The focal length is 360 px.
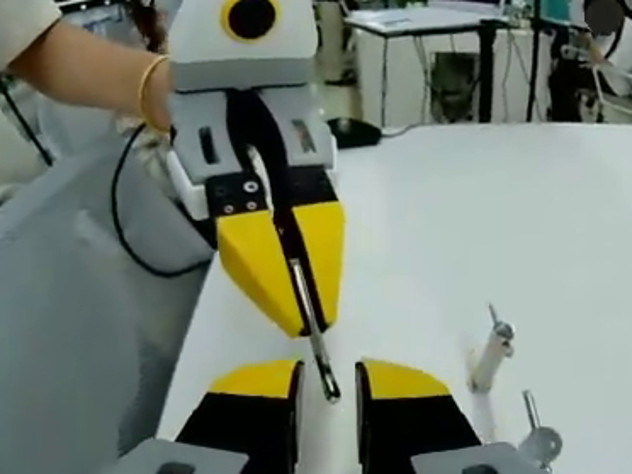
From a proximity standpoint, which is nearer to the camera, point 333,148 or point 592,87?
point 333,148

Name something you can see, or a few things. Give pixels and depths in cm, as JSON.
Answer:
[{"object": "cotter pin", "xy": [311, 310], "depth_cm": 12.2}]

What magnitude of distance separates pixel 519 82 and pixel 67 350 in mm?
2182

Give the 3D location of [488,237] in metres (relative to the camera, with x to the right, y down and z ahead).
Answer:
(0.169, 0.003, 0.326)

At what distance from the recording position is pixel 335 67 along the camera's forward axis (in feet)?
11.426

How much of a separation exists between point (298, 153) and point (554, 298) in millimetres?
246

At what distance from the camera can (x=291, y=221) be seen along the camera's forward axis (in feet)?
0.459

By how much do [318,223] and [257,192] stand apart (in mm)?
27

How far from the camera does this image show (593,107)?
165.5 centimetres

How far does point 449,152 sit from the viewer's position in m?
0.476

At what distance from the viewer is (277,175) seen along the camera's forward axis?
0.159 meters

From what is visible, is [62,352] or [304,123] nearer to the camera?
[304,123]

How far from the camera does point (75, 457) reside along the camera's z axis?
0.190 metres

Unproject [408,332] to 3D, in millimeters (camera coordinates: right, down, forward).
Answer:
(69, 72, 258)

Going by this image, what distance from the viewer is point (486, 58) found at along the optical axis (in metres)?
0.719

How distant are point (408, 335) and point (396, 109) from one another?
6.517ft

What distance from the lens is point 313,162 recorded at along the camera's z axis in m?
0.156

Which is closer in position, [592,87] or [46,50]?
[46,50]
